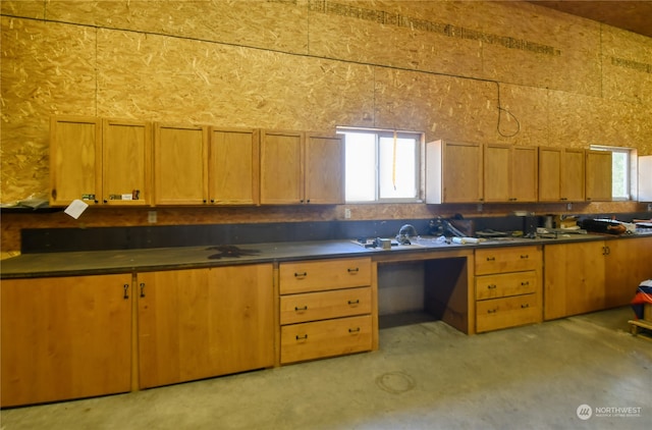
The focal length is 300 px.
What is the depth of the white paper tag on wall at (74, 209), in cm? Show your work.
Edge pixels: (82, 200), (69, 216)
True size: about 14.7 cm
Apparent size = sqrt((82 - 69)^2 + (216 - 200)^2) = 21 px
Distance from the camera = focal length * true size / apparent size = 300 * 14.7 / 21 = 210.0 cm
